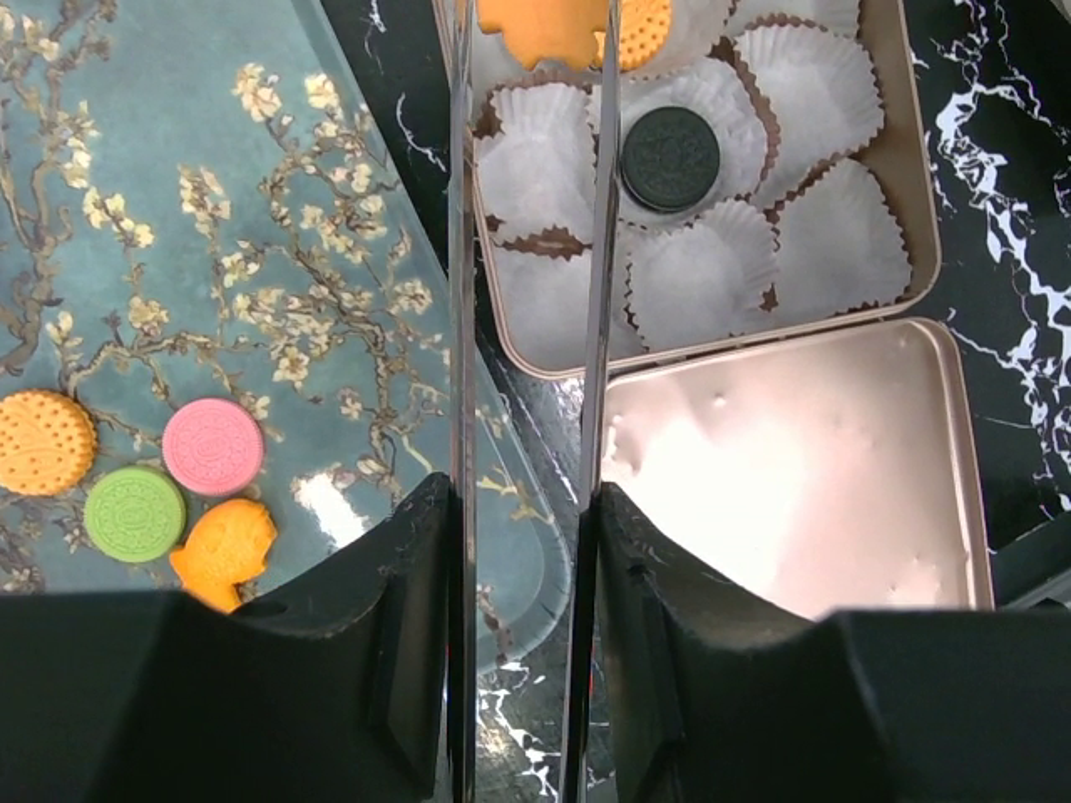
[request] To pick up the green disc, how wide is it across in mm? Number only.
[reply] 45
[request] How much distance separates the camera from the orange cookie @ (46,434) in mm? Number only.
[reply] 287
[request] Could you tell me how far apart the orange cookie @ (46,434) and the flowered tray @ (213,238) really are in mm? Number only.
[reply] 114
